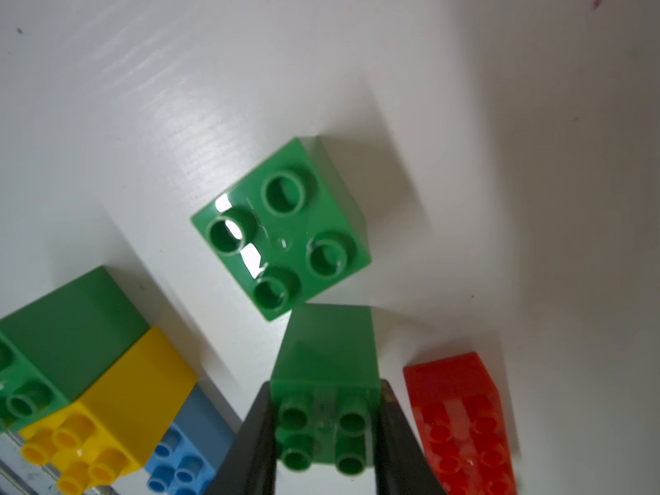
[request] Do you think the spot at pixel (251, 268) or the spot at pixel (236, 284) is closer to the camera?
A. the spot at pixel (251, 268) B. the spot at pixel (236, 284)
[reply] A. the spot at pixel (251, 268)
[request] how far past the spot at pixel (228, 475) is the spot at pixel (119, 301), depth-wise
A. 5 cm B. 2 cm
[reply] A. 5 cm
[request] Work out how far the spot at pixel (565, 175) is from the camera's viewpoint.
A. 9 cm B. 18 cm C. 33 cm D. 63 cm
[reply] A. 9 cm
